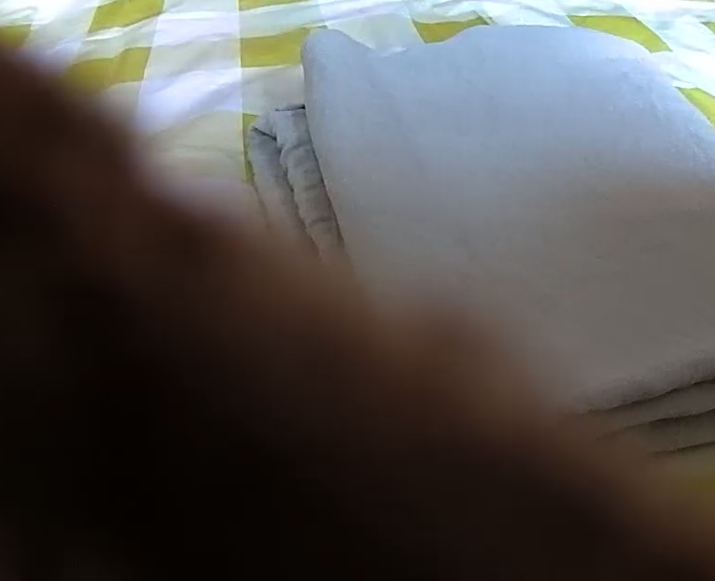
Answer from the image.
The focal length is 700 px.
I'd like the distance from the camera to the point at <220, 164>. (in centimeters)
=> 30.1 cm
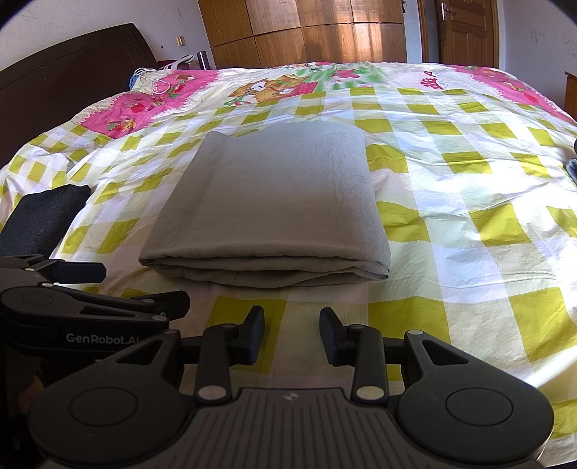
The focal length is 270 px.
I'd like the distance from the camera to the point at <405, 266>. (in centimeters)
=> 18.7 cm
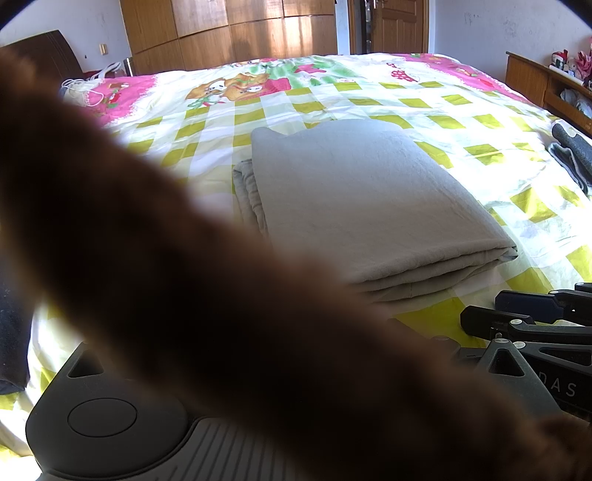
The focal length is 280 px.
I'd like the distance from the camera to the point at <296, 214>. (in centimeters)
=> 19.4 cm
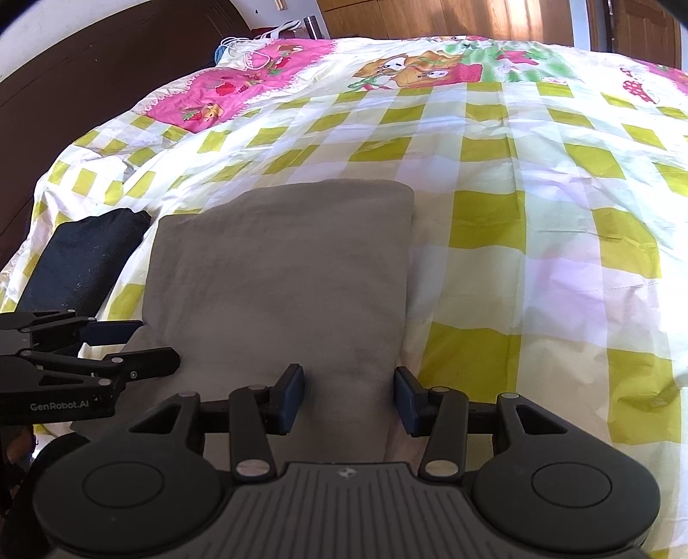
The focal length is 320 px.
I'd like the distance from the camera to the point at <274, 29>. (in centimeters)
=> 119.8 cm
